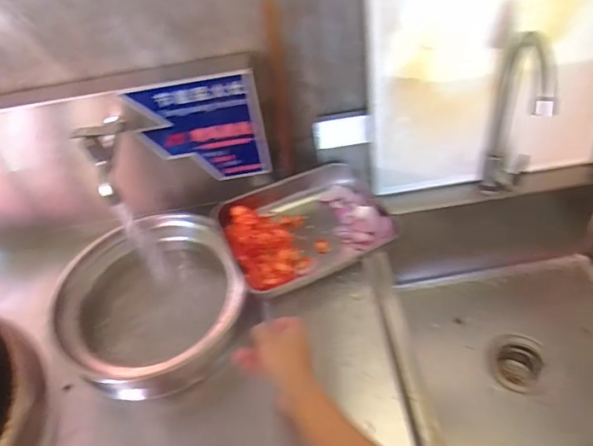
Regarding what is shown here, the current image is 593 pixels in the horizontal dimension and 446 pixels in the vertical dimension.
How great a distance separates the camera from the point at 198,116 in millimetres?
763

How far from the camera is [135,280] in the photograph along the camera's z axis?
32.97 inches

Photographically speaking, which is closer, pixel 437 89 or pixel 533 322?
pixel 437 89

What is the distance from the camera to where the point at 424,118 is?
0.775m

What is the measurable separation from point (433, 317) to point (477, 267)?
160 mm

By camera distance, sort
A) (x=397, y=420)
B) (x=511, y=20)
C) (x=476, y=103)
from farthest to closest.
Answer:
(x=476, y=103)
(x=511, y=20)
(x=397, y=420)

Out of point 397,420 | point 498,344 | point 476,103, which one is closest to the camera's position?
point 397,420

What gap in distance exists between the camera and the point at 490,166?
81.7cm

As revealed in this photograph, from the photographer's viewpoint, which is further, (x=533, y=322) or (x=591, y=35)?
(x=533, y=322)

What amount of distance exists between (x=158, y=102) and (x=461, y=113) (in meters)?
0.479

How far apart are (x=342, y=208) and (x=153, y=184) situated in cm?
44.3

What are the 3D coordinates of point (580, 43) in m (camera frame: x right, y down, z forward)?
(0.420, -0.266, 0.707)

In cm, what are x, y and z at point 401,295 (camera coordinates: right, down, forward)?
(21.6, 14.9, 98.1)

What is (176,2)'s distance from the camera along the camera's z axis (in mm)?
708

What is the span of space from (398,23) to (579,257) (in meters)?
0.579

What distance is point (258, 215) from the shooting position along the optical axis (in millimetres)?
787

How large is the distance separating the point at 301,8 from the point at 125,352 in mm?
588

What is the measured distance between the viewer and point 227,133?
79.2cm

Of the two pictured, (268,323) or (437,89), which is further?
(437,89)

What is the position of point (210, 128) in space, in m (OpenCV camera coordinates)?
(-0.139, -0.154, 0.783)

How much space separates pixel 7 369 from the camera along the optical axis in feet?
2.222

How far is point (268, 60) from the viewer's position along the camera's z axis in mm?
751

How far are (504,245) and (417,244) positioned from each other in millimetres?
178
